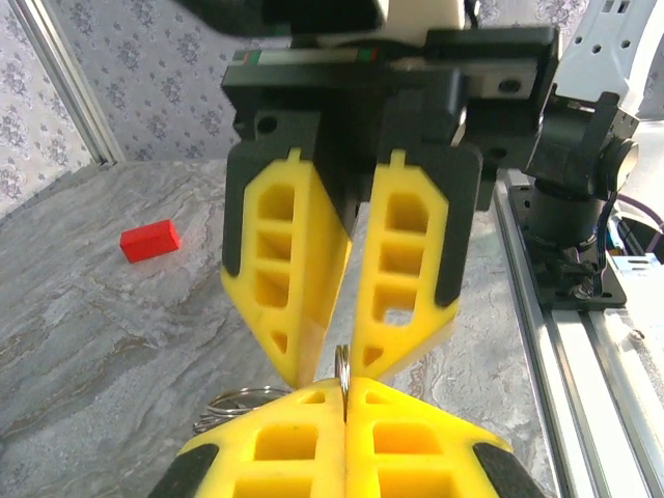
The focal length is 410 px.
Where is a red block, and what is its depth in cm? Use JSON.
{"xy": [143, 243], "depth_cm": 48.1}
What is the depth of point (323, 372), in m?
0.334
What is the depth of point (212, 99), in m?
0.730
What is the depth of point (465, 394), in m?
0.303
